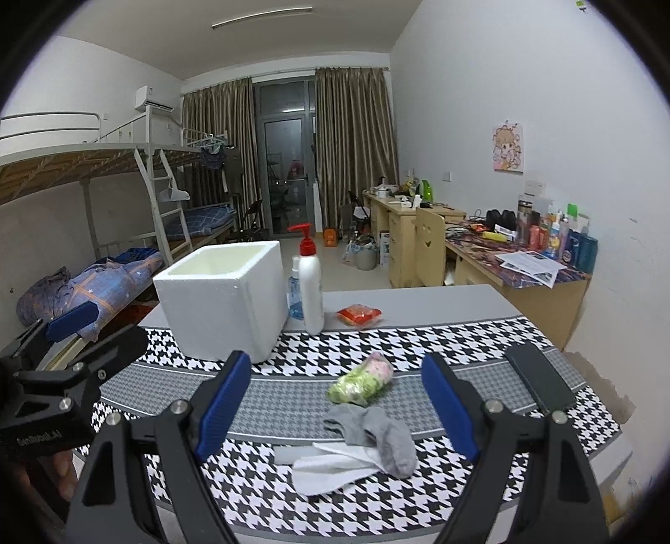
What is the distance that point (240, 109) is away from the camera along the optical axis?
3.004 meters

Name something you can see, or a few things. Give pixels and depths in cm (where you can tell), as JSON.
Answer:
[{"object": "black phone", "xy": [540, 383], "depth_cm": 27.9}, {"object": "grey table", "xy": [440, 301], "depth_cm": 55.6}, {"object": "small clear spray bottle", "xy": [295, 291]}, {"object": "white foam box", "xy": [222, 301], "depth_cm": 33.7}, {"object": "grey sock", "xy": [375, 431], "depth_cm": 22.9}, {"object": "white sock", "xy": [331, 465], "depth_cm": 21.7}]

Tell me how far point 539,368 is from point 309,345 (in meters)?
0.407

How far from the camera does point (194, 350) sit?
39.2cm

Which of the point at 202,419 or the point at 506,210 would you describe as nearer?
the point at 202,419

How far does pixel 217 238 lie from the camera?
10.525 feet

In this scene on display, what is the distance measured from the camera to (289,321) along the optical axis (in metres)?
0.516

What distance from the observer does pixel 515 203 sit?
1180 mm

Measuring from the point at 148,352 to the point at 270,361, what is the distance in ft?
0.898

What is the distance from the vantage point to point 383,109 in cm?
314.3

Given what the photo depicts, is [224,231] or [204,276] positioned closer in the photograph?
[204,276]

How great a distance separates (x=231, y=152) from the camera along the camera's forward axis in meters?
3.009

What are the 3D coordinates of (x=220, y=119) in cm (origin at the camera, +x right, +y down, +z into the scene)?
(-176.4, -255.8, 305.2)

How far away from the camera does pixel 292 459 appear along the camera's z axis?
23.6 cm

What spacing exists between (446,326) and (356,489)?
0.355m

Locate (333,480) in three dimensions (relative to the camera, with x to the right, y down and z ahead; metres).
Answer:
(-0.001, 0.200, 0.208)

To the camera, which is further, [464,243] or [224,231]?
[224,231]

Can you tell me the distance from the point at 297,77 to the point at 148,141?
8.921 feet
